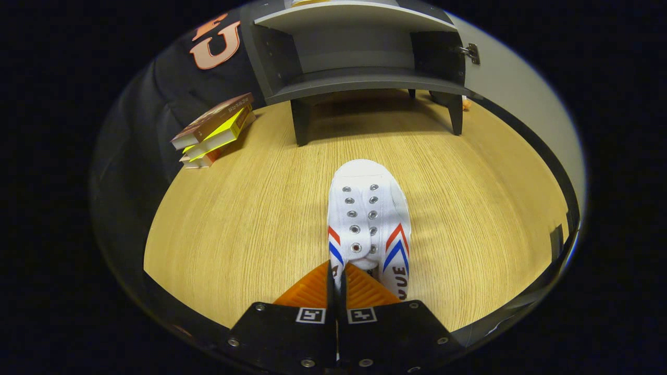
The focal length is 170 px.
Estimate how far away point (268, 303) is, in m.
0.07
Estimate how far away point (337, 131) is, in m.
0.32
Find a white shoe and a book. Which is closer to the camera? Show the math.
White shoe: at (369, 217), depth ≈ 14.2 cm
Book: at (223, 136), depth ≈ 29.3 cm
Compare the depths: 14.2 < 29.3
Answer: white shoe
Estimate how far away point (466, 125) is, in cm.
29.3
